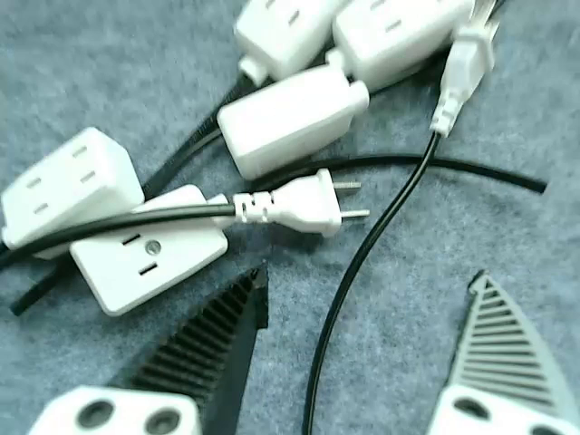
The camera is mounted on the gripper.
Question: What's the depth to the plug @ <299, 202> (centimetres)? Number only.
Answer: 14

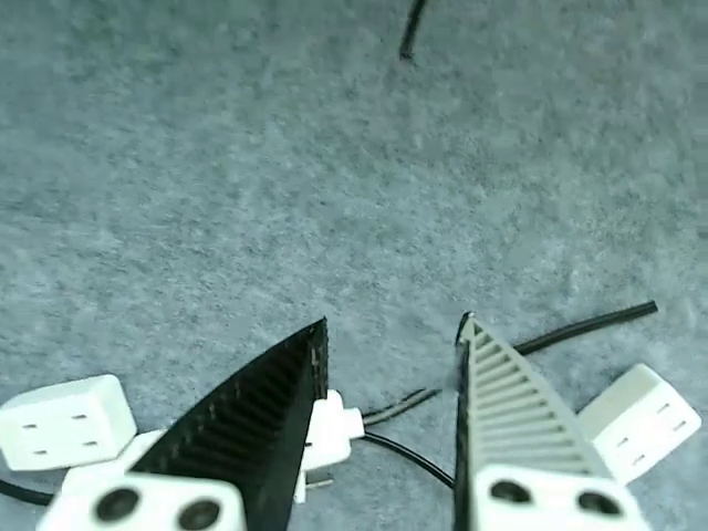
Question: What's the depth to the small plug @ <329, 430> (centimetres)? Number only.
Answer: 20

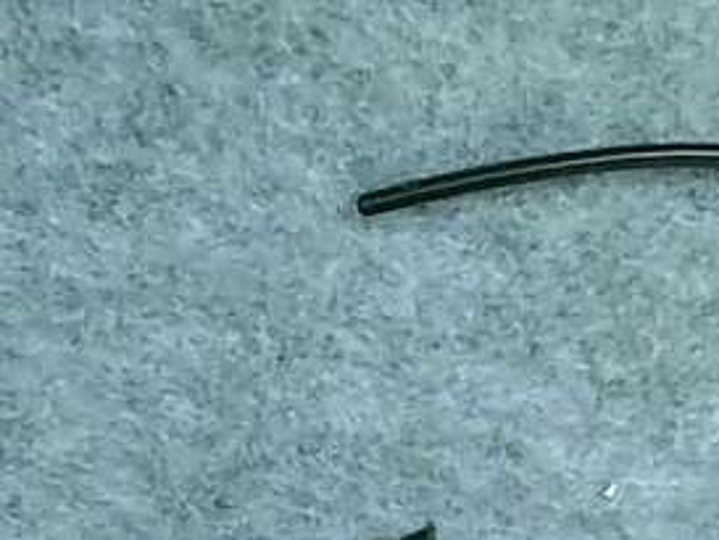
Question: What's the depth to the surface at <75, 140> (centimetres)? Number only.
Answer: 18

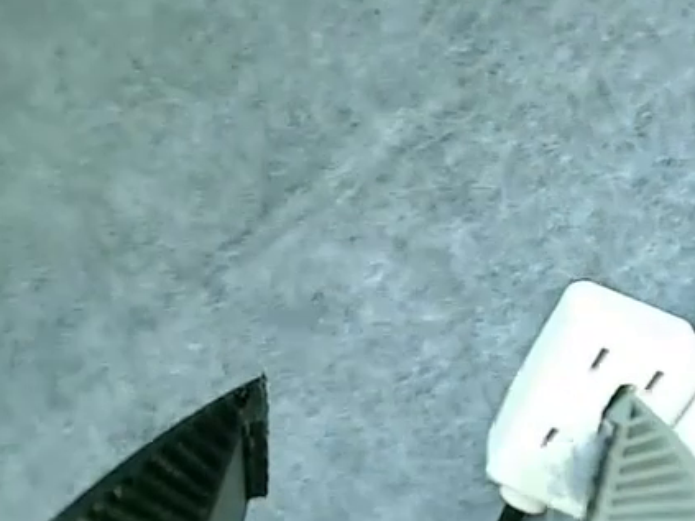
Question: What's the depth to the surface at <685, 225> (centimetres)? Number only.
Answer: 16

